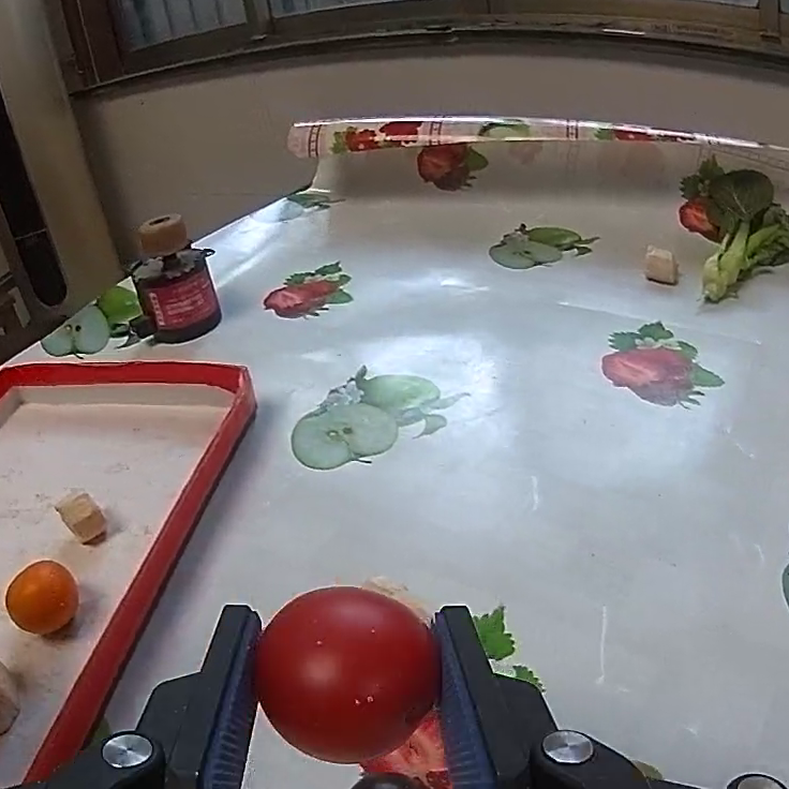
What's the minimum gripper opening that fits around the red tomato at 344,667?
Answer: 3.0 cm.
Distance of the red tomato at 344,667 from the lens?
[1] 21.1 cm [2] 10.1 cm [3] 4.9 cm [4] 2.3 cm
Answer: [2] 10.1 cm
What's the z-distance of the red-rimmed tray from the camera?
[1] 81.8 cm [2] 38.8 cm [3] 172.5 cm [4] 363.5 cm
Answer: [2] 38.8 cm
